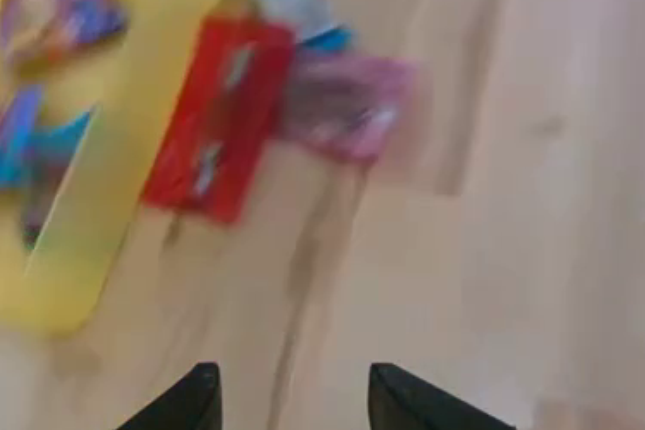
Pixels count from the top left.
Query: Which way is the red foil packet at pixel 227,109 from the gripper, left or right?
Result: Left.
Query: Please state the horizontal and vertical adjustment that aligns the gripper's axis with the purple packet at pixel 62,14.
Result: To line the gripper up with the purple packet at pixel 62,14 in its own frame, it should move 11.5 cm to the left and 9.5 cm up.
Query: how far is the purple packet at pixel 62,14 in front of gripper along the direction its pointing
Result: The purple packet at pixel 62,14 is 25.3 cm ahead.
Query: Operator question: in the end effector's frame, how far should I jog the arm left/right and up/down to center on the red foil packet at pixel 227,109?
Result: Shift 2.0 cm to the left and 4.5 cm up.
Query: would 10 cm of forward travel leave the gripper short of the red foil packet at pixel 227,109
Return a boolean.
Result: True
